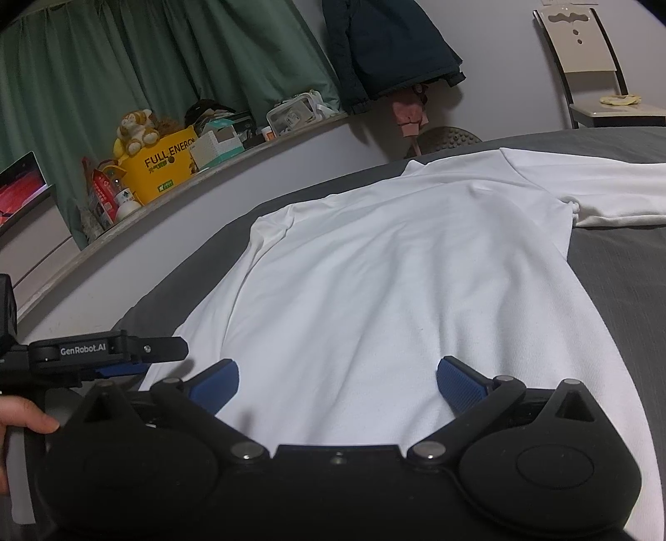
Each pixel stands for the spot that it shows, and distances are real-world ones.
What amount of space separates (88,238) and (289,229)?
0.980 m

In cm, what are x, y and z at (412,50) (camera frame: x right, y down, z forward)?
(30.4, -98.6, 97.5)

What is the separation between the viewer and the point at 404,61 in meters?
1.008

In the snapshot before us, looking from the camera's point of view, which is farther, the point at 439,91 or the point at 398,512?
the point at 439,91

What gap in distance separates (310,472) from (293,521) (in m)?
0.013

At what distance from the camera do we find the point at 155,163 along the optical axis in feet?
2.987

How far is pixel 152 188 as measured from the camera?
0.920 m

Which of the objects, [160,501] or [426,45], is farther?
[426,45]

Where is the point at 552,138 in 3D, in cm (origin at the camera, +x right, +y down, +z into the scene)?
(34.9, -24.6, 37.4)

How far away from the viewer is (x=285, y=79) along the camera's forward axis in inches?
45.20

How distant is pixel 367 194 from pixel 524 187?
0.228 metres

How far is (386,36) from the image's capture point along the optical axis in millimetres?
950

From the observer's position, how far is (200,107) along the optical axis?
3.910ft

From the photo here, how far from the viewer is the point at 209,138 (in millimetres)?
969

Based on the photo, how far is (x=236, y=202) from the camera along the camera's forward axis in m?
0.767

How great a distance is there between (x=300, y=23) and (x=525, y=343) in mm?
1521

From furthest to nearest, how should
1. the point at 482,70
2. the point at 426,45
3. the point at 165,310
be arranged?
the point at 482,70
the point at 426,45
the point at 165,310
